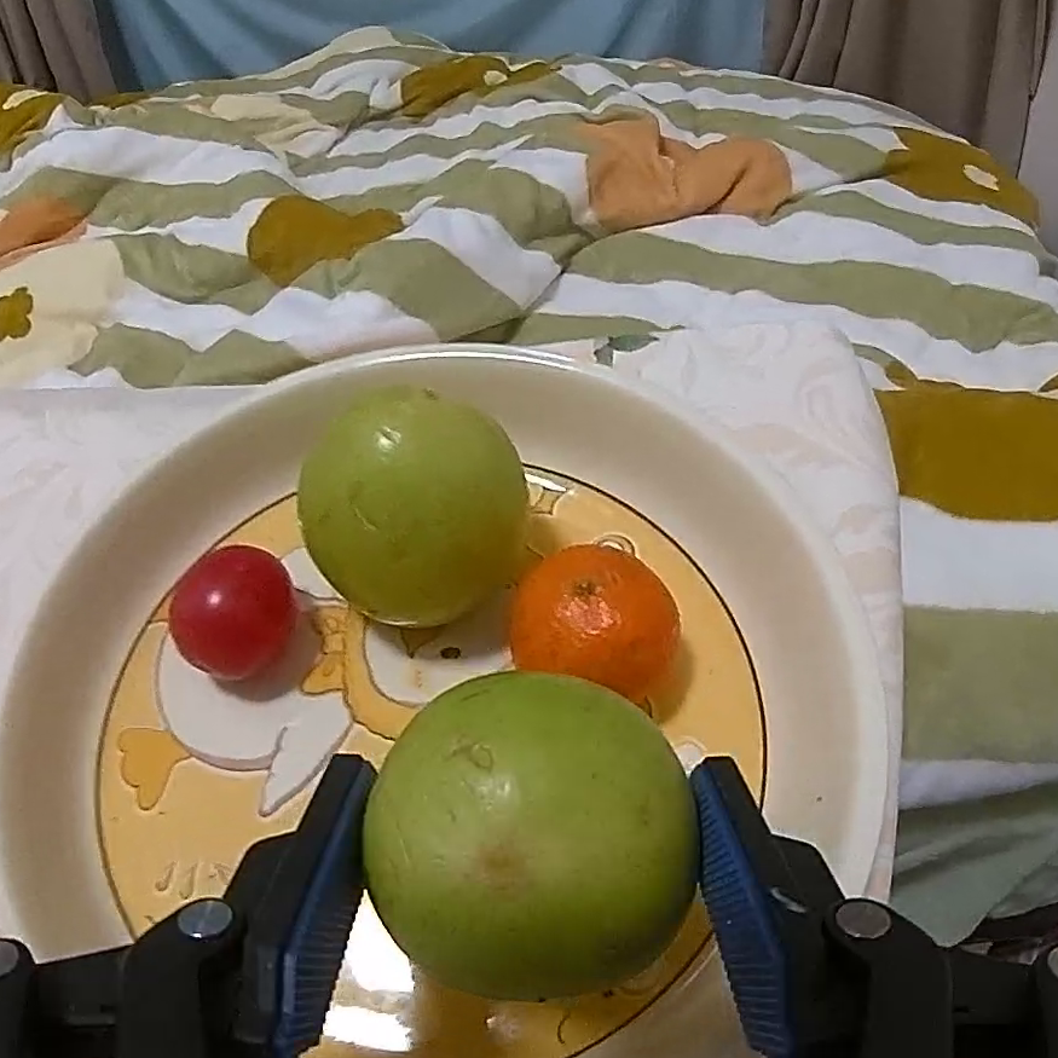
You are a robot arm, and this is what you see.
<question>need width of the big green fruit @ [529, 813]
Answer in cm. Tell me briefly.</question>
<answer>Just about 4.6 centimetres.</answer>
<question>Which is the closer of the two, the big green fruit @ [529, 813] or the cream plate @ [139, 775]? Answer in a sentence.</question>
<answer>The nearer one is the big green fruit.</answer>
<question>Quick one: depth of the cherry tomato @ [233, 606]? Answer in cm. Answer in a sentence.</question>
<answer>The cherry tomato @ [233, 606] sits about 16.0 centimetres away.</answer>
